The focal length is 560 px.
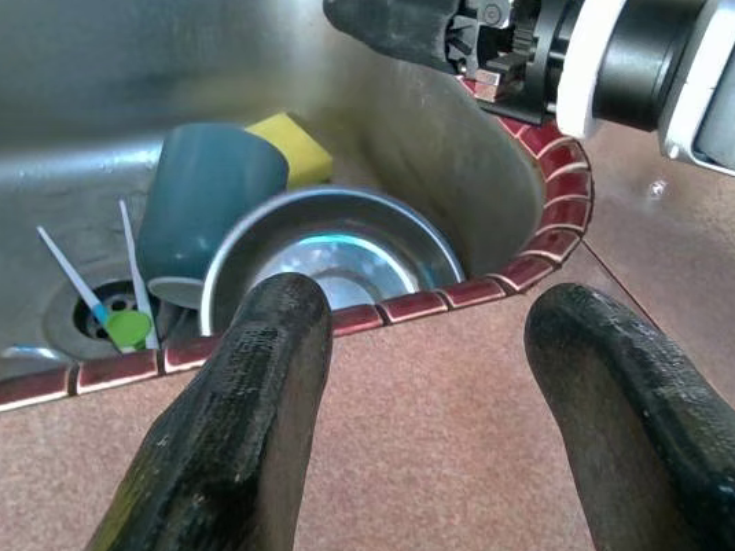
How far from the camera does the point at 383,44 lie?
20.9cm

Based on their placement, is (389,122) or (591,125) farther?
(389,122)

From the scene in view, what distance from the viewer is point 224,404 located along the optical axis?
0.215 feet

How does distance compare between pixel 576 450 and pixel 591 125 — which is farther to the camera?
pixel 591 125

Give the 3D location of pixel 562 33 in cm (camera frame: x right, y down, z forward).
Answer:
(6.4, -8.0, 17.7)

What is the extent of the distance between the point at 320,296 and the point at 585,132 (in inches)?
5.19

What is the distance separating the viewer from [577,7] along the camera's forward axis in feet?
0.56

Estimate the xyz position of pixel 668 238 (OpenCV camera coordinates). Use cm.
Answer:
(10.7, -1.3, 19.1)

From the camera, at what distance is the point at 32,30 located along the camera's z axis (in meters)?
0.36

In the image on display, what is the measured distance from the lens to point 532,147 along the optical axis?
0.790 feet

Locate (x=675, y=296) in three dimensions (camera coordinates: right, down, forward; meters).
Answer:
(0.099, 0.007, 0.172)

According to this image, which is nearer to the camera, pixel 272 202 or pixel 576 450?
pixel 576 450

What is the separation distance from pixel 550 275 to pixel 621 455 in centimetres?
10.9

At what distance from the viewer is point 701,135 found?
0.16 meters

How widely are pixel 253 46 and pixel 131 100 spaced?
0.325 feet

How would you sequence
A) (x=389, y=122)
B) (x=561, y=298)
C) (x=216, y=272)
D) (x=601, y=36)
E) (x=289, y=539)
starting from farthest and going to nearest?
(x=389, y=122)
(x=216, y=272)
(x=601, y=36)
(x=561, y=298)
(x=289, y=539)

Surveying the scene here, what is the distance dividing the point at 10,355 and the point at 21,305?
63mm

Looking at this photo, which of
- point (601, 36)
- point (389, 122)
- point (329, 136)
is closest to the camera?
point (601, 36)

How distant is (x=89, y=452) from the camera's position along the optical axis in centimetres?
12.2

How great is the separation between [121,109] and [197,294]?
182mm

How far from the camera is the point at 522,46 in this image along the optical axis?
0.616 feet

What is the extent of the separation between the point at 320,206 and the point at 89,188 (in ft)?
0.69

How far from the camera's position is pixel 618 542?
0.07 m
